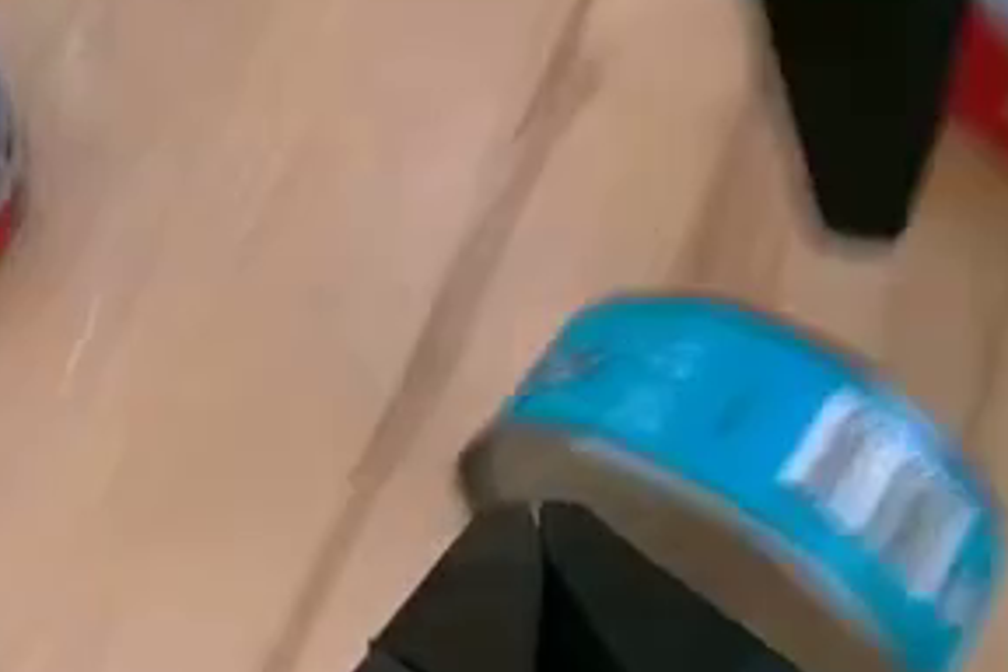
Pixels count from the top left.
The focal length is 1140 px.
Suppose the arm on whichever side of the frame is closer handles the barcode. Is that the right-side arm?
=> yes
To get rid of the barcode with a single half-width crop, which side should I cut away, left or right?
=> right
